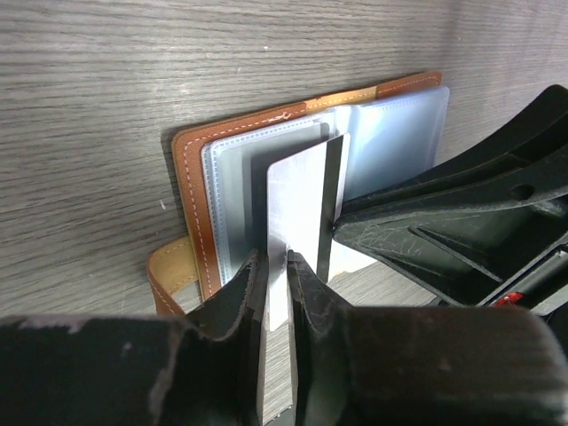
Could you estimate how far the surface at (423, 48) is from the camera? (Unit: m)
The camera is 0.184m from the surface at (423, 48).
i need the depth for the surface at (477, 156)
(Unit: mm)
164mm from the camera.
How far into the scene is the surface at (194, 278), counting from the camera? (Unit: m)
Maybe 0.143m.
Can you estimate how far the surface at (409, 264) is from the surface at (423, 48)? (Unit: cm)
Somewhere around 11.4cm.
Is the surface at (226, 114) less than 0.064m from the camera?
no
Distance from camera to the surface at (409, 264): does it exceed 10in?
no
